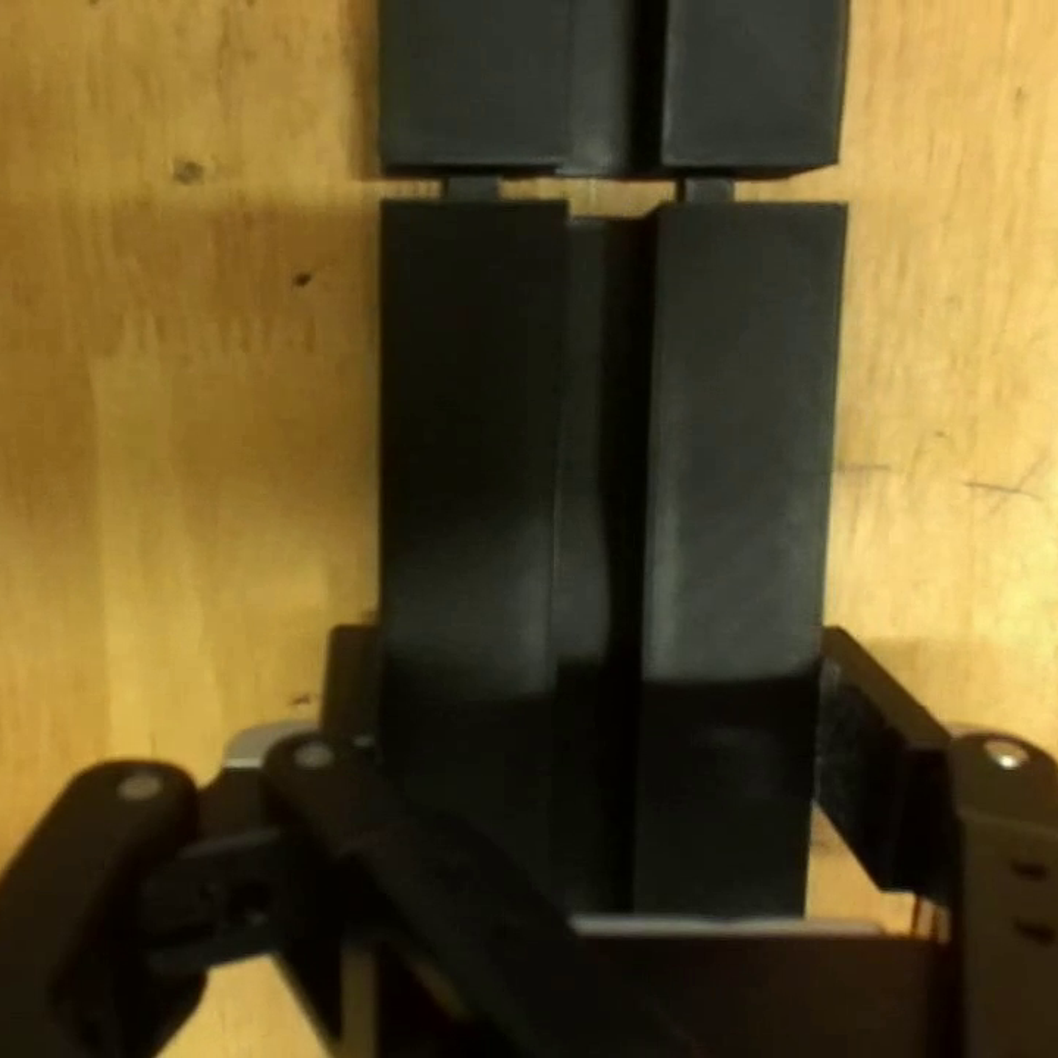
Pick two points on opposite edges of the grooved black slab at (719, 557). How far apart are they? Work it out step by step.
Physical size ~ 2.6 cm
Endpoints: (647, 555), (824, 561)
Apparent size = sqrt((824 - 647)**2 + (561 - 555)**2) = 177 px
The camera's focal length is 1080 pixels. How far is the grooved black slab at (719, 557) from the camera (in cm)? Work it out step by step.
Distance from the camera = focal length * physical size / apparent size = 1080 * 2.6 / 177 = 15.9 cm
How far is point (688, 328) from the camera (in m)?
0.15
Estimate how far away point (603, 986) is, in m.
0.08
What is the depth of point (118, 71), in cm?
15.7
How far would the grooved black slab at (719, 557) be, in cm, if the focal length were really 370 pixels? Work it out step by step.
Distance from the camera = focal length * physical size / apparent size = 370 * 2.6 / 177 = 5.4 cm
